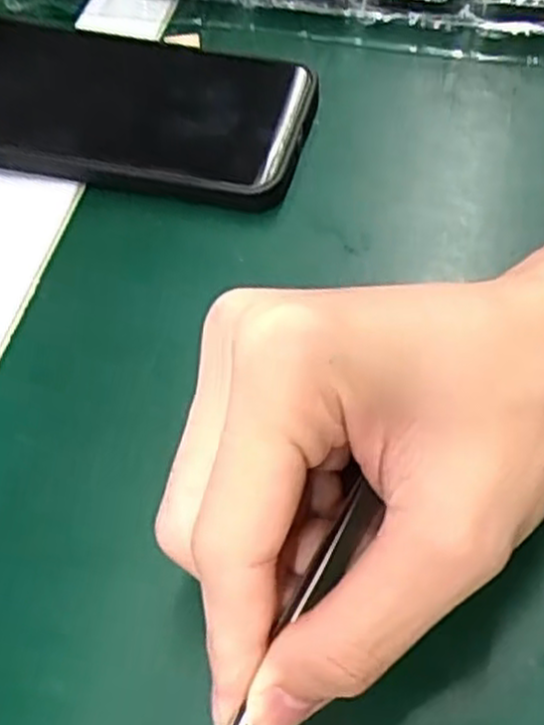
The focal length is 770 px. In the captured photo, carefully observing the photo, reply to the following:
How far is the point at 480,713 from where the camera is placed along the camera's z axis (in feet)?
0.62

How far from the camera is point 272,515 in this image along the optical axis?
0.541ft

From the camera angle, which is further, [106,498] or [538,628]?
[106,498]

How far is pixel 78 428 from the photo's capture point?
9.94 inches

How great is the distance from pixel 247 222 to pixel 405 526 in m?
0.17

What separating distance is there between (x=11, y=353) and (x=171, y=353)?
5.4 cm

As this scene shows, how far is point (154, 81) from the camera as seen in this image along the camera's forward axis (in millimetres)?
335

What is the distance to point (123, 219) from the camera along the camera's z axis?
0.31 metres

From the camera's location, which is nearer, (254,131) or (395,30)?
(254,131)

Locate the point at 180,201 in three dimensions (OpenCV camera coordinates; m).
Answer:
(-0.033, -0.059, 0.304)

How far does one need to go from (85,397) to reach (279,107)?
0.466 feet

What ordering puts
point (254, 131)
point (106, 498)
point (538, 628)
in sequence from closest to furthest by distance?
point (538, 628)
point (106, 498)
point (254, 131)

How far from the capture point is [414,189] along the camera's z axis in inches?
11.73

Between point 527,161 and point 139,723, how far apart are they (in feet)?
0.81

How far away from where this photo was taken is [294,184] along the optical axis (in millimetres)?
308

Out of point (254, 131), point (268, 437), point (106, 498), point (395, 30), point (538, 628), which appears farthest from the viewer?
point (395, 30)

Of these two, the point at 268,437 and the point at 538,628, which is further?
the point at 538,628

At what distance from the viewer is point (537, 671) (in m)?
0.19

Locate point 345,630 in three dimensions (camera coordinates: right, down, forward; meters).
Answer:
(0.016, 0.059, 0.162)

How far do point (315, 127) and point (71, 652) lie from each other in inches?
8.71

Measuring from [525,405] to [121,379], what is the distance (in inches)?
5.56

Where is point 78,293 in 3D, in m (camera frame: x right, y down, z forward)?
(-0.067, -0.023, 0.287)

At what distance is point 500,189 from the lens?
301mm
